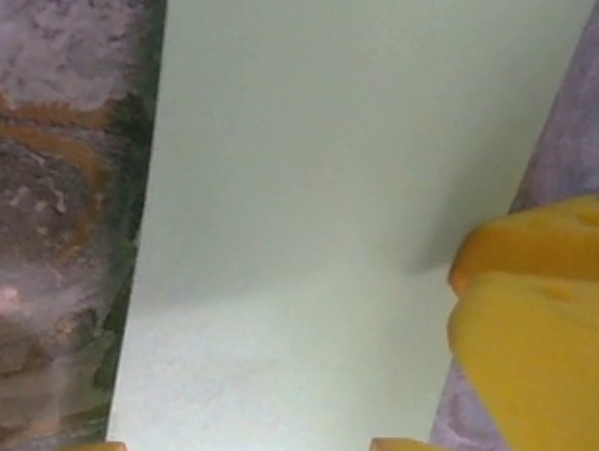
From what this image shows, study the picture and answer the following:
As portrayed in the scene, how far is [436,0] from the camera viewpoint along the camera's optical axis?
11.2 cm

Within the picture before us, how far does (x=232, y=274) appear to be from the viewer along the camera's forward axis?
10.8 centimetres

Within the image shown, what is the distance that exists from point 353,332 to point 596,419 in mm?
42

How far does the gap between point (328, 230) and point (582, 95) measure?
0.249 feet

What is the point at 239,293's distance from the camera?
0.111 meters

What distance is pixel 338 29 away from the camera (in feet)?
0.329

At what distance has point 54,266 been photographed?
0.280ft

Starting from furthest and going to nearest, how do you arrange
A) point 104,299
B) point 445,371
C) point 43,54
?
point 445,371 > point 104,299 > point 43,54

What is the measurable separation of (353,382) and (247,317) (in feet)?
0.138

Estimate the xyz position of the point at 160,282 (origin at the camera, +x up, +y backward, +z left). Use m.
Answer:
(-0.007, -0.099, 0.018)

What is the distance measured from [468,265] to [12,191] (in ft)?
0.335

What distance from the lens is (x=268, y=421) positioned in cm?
13.3

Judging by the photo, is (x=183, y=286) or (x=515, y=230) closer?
(x=183, y=286)

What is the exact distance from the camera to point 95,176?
3.29 inches

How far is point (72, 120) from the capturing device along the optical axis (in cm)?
7.8

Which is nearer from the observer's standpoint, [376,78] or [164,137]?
[164,137]

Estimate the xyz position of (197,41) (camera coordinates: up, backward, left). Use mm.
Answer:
(21, -85, 12)

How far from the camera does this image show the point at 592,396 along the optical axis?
0.386ft

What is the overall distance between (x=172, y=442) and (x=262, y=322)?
0.023 meters

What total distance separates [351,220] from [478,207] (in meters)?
0.040

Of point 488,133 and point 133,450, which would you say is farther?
point 488,133

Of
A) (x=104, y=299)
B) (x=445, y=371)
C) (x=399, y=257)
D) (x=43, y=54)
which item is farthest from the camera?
(x=445, y=371)

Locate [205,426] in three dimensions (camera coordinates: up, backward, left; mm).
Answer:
(-32, -120, 15)
